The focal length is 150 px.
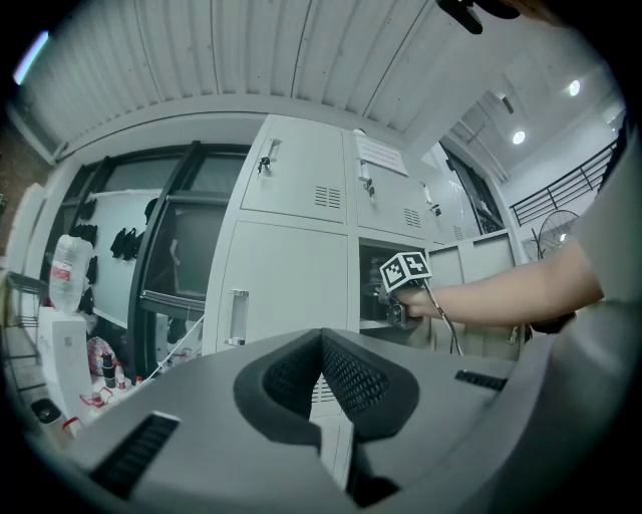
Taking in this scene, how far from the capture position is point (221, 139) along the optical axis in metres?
1.167

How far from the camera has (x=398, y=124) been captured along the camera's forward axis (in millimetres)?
1302

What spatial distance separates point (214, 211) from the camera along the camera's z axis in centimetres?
109.3

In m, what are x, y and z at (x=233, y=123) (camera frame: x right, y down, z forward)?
(-0.822, -1.236, 1.040)

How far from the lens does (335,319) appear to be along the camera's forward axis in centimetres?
31.0

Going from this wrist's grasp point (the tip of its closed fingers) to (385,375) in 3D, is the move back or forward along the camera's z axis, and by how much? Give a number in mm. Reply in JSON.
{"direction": "back", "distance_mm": 58}

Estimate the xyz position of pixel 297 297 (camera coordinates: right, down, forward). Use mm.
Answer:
(-48, 87, 304)

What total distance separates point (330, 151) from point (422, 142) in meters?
1.578

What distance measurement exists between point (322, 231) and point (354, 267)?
0.379 feet

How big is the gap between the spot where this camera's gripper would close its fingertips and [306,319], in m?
0.205

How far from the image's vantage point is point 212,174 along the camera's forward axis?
1250 mm

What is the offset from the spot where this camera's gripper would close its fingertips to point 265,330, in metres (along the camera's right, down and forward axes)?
(-0.117, 0.094, 0.160)

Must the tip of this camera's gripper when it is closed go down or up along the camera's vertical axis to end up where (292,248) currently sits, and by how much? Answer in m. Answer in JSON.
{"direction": "up", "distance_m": 0.069}

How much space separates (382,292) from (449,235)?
1.452 feet

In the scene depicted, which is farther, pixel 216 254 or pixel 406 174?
pixel 406 174

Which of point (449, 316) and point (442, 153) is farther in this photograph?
point (442, 153)

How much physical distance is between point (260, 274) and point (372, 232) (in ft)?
0.986

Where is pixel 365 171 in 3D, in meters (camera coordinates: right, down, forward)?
(0.151, -0.285, 0.465)

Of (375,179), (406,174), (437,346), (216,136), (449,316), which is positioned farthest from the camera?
(216,136)

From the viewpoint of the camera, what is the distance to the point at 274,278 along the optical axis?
0.993 ft

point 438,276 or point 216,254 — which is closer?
point 216,254

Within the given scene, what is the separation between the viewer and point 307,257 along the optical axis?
0.333 meters

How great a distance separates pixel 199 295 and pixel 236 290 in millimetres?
1042

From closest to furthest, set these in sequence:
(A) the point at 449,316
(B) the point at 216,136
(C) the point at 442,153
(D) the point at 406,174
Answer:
(A) the point at 449,316 < (D) the point at 406,174 < (B) the point at 216,136 < (C) the point at 442,153

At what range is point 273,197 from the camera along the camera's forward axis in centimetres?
35.4

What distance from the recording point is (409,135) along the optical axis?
1.292 m

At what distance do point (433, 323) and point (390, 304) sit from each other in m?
0.203
